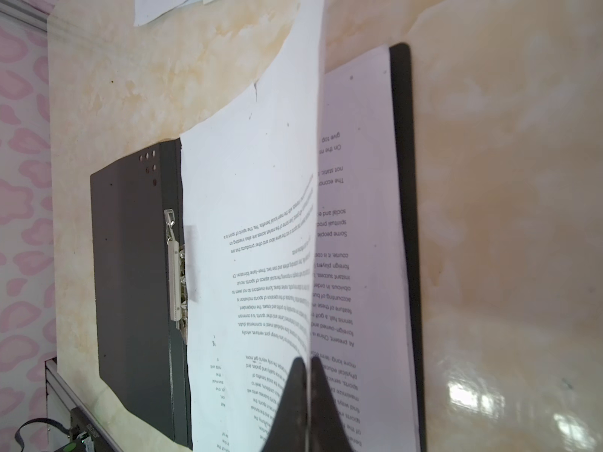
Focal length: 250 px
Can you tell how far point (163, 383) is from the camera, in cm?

28.7

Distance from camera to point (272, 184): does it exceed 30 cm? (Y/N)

N.

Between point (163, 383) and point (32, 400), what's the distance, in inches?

23.4

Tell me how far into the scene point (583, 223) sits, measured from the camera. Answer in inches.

4.0

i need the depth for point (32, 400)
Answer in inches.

23.3

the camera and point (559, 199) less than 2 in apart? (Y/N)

N.

